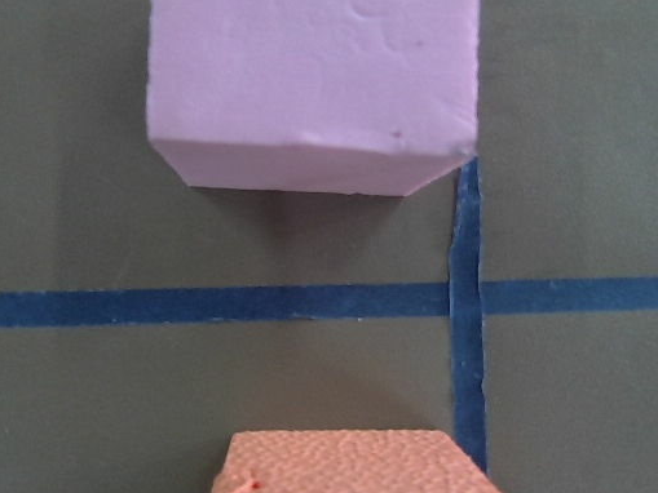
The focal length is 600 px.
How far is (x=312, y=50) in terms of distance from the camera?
4.47 inches

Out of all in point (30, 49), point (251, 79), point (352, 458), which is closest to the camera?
point (251, 79)

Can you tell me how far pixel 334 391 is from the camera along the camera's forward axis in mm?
168

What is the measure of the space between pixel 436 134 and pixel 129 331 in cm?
10.0

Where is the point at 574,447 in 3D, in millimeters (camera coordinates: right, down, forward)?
(71, 58, 175)

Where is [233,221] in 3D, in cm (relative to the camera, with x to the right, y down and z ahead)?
(-2.7, -0.7, 16.8)

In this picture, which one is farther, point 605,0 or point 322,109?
point 605,0

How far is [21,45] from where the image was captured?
0.164 meters

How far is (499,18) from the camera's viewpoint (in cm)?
18.0

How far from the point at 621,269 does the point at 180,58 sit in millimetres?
139

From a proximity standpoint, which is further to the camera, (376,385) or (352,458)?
(376,385)

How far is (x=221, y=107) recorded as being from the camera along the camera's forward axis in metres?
0.111

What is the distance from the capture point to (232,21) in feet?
0.368

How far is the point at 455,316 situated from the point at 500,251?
2.3 cm

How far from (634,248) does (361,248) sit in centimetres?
8.1

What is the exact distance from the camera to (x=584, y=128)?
18.1 centimetres

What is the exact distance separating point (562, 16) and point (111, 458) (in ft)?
0.595

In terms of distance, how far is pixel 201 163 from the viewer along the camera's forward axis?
132 millimetres

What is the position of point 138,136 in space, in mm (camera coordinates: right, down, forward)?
(-53, -31, 166)

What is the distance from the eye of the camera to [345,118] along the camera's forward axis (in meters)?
0.114

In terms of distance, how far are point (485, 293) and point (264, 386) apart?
0.068 meters

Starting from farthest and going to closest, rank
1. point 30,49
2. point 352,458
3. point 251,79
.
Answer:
point 30,49 > point 352,458 > point 251,79
